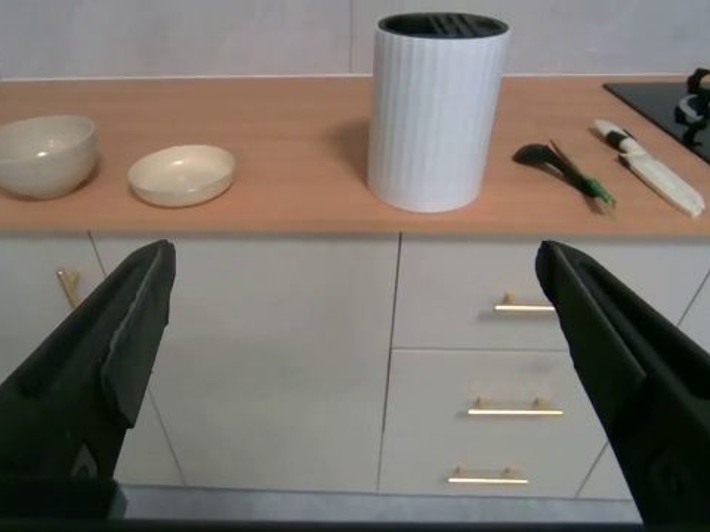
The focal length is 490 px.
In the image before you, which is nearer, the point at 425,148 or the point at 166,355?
the point at 425,148

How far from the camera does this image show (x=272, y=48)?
93.3 centimetres

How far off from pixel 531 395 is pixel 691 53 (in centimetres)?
73.7

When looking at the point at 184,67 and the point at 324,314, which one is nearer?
the point at 324,314

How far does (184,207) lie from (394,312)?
0.29 metres

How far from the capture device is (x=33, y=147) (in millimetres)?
602

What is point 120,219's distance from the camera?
0.53 m

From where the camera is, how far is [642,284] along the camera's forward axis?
1.997 feet

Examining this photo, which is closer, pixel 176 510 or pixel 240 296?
pixel 240 296

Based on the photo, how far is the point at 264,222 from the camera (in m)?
0.53

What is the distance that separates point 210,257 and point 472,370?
0.40 metres

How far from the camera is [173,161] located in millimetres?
616

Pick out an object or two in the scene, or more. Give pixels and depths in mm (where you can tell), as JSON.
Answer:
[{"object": "holder", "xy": [438, 110], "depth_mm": 473}, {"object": "dish", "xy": [181, 175]}, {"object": "bowl", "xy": [34, 155]}]

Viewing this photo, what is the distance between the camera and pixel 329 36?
921 millimetres

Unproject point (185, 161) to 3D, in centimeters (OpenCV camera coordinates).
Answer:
(-22.1, -13.6, 62.0)

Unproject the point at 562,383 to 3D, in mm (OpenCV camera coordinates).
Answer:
(303, 172, 727)

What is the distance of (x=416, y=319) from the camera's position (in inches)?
25.20

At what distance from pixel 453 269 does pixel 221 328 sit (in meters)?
0.32
